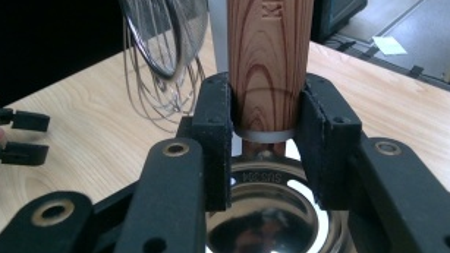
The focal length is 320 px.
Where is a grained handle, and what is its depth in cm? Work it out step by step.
Position in the image: (273, 10)
Opposite edges: (227, 30), (310, 30)
Span in pixels = 310 − 227 = 83 px
True span ≈ 2.3 cm
Distance from the camera = focal length × true span / span in pixels = 320 × 2.3 / 83 = 8.9 cm
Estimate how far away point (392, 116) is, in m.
0.420
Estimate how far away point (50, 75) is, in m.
1.043
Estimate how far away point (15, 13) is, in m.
0.892
